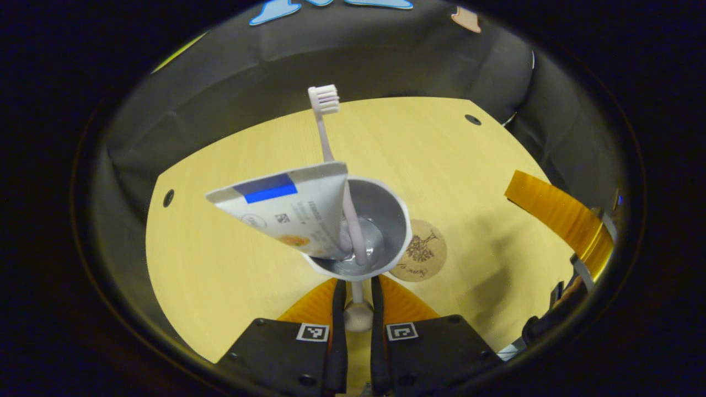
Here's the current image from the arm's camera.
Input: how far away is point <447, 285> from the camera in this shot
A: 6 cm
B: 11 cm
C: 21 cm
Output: C
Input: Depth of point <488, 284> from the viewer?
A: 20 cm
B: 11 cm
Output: A
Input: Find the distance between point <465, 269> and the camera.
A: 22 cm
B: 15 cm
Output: A
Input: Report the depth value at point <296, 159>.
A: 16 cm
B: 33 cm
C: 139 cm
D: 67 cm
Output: B
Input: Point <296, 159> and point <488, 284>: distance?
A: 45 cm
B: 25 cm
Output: A
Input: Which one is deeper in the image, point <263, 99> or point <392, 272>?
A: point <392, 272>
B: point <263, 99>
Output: B
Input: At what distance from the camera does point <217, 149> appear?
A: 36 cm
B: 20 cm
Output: A
